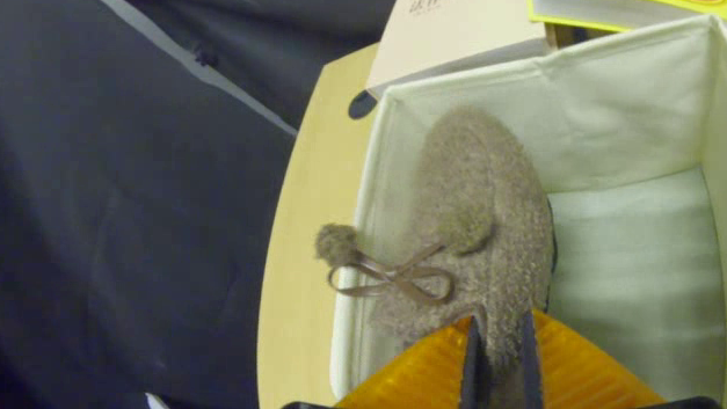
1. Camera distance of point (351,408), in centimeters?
Around 9.1 cm.
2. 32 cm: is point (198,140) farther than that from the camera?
Yes
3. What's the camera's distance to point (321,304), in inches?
Somewhere near 17.0 in.
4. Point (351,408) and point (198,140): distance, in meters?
approx 0.803 m
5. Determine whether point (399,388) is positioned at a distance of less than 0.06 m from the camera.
No
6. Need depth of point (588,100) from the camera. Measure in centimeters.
About 17.4 cm from the camera.
